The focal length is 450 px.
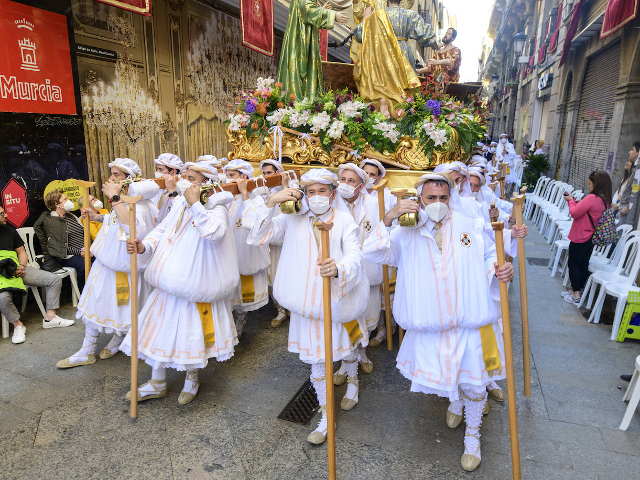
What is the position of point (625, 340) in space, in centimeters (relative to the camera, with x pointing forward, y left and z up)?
(531, -361, -119)

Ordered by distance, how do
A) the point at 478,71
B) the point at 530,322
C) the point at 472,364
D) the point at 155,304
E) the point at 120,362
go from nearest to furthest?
the point at 472,364, the point at 155,304, the point at 120,362, the point at 530,322, the point at 478,71

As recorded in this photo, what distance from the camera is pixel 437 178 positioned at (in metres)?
3.06

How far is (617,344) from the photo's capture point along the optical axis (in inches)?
206

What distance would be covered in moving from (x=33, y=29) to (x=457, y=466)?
22.4 ft

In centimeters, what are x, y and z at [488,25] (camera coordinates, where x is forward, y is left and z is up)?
(4341, -1636, 2082)

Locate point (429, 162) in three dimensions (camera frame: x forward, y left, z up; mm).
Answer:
(5558, -1361, 961)

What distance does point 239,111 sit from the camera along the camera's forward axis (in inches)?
253

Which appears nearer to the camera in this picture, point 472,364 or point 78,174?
point 472,364

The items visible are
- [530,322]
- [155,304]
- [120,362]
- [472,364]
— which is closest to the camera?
[472,364]

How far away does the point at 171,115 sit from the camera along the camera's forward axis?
27.0 ft

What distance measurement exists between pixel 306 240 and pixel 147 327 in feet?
5.02

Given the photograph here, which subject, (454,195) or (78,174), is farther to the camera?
(78,174)

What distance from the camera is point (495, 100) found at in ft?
133

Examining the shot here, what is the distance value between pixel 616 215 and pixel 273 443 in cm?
685

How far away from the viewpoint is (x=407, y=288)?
3233 millimetres

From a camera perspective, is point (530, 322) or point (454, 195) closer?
point (454, 195)

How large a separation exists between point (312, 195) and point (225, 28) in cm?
786

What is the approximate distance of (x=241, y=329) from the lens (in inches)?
208

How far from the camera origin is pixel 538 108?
67.0 feet

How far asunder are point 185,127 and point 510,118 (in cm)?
2645

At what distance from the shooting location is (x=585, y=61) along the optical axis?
13405 mm

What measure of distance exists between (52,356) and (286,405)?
8.82 ft
